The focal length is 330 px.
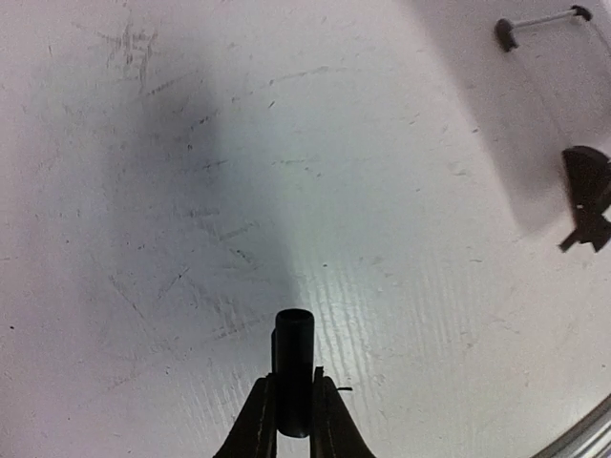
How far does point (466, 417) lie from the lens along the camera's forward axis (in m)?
0.160

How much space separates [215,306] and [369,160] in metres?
0.104

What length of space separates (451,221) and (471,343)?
7.3 centimetres

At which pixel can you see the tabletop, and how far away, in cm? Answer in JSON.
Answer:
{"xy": [191, 191], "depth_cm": 14.9}

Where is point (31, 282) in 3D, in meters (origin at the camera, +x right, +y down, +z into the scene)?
(-0.148, 0.033, 0.137)

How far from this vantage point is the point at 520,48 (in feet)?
0.571

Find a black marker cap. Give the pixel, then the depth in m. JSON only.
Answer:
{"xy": [294, 357], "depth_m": 0.087}

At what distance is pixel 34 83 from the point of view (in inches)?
5.51

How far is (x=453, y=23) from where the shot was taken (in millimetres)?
168

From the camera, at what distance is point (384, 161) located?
0.523ft

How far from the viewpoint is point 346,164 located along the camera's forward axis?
157mm

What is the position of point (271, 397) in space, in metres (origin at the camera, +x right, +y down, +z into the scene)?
(-0.007, 0.046, 0.078)

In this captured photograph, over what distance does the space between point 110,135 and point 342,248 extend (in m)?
0.132

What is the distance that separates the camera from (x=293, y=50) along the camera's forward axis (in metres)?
0.156

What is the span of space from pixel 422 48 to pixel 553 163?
11.9 cm

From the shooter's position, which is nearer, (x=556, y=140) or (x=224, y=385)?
(x=224, y=385)

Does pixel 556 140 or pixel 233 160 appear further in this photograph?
pixel 556 140

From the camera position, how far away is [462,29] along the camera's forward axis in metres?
0.168
